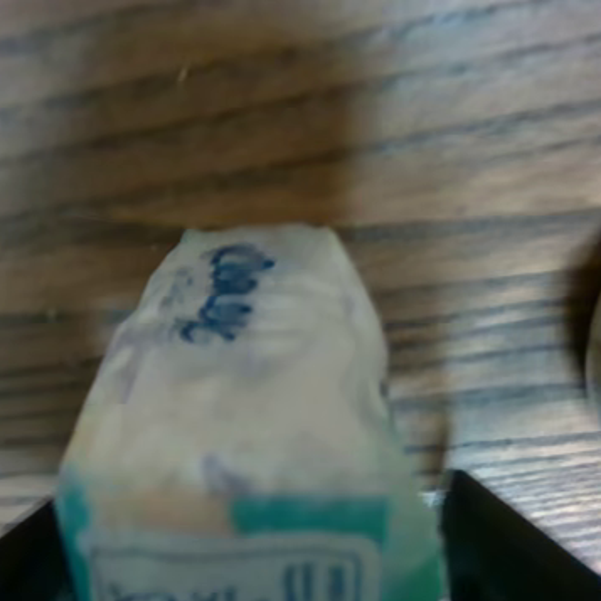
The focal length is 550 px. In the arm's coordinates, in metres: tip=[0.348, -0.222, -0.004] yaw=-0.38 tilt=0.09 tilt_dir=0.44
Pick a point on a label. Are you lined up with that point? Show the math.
Label: at (302, 569)
Going straight down, the gripper lands at: (269, 483)
Gap right in the image ≈ 0.001 m
Gap up in the image ≈ 0.021 m, ignoring height (the point only appears below the landing spot because of the viewpoint)
Image right, in the arm's axes = (cos(yaw), sin(yaw)) = (cos(-0.38), sin(-0.38)) = (0.929, -0.371)
Image up, in the arm's axes = (-sin(yaw), cos(yaw)) = (0.371, 0.929)
Move = gap right × image right + gap up × image up = 0.001 × (0.929, -0.371) + 0.021 × (0.371, 0.929) = (0.009, 0.019) m
New position = tip + move = (0.348, -0.222) + (0.009, 0.019) = (0.357, -0.203) m
Distance to move = √(0.009² + 0.019²) = 0.021 m
Lined up (within 0.02 m)? 0.021 ≥ 0.02, so no
